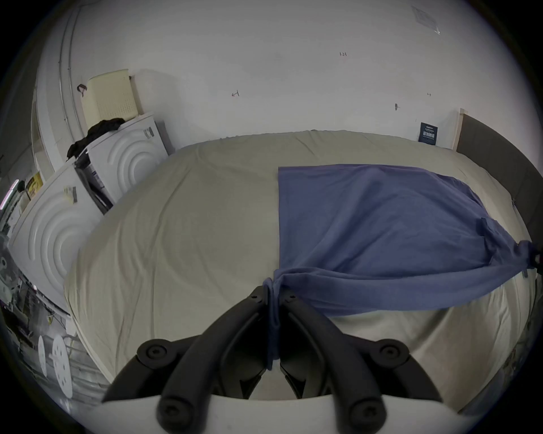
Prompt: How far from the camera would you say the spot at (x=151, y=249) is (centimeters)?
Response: Close to 28.9 cm.

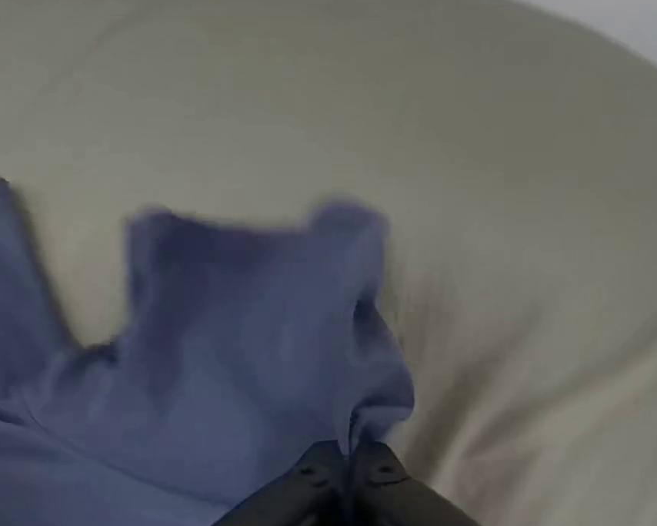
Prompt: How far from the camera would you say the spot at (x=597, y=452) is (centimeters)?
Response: Close to 20.6 cm.

